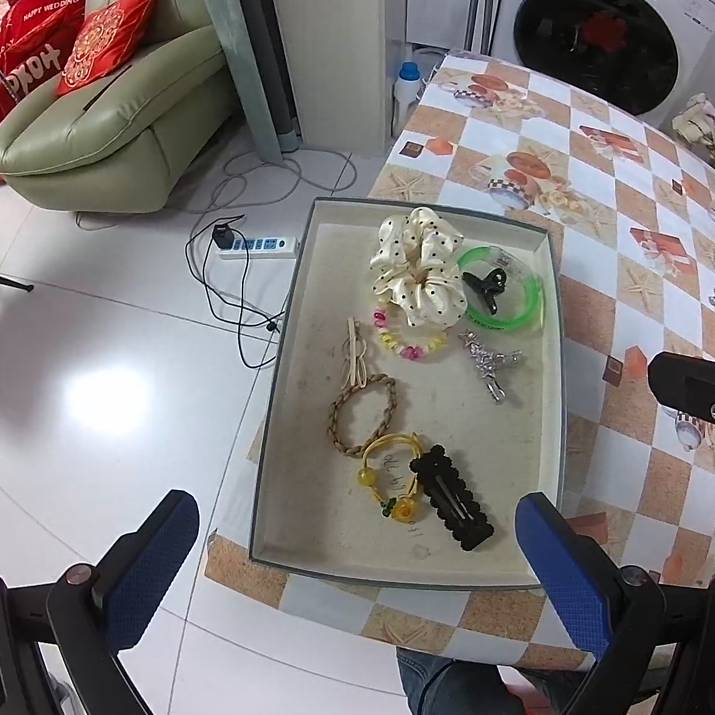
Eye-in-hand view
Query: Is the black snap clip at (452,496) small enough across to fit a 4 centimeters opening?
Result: Yes
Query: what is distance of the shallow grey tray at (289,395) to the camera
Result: 29.4 centimeters
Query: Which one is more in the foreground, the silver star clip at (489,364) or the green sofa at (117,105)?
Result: The silver star clip
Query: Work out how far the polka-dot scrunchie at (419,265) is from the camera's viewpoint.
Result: 27.9 centimeters
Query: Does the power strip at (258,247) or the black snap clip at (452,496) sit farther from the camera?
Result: The power strip
